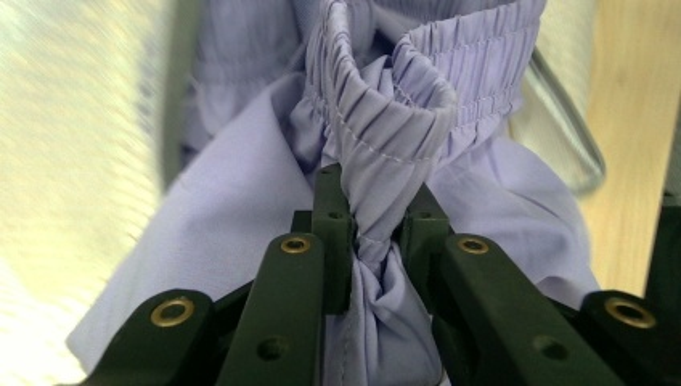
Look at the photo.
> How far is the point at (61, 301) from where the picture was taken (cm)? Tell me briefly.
From where the picture was taken, the point at (61, 301) is about 14.5 cm away.
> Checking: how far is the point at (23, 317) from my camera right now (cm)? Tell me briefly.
Relative to the camera, the point at (23, 317) sits at a depth of 14.3 cm.
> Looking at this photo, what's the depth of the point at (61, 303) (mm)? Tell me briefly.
The camera sees the point at (61, 303) at a depth of 145 mm.
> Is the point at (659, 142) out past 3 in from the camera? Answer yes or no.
Yes
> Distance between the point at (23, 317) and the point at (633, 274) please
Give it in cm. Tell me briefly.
The point at (633, 274) lies at a distance from the point at (23, 317) of about 26.9 cm.
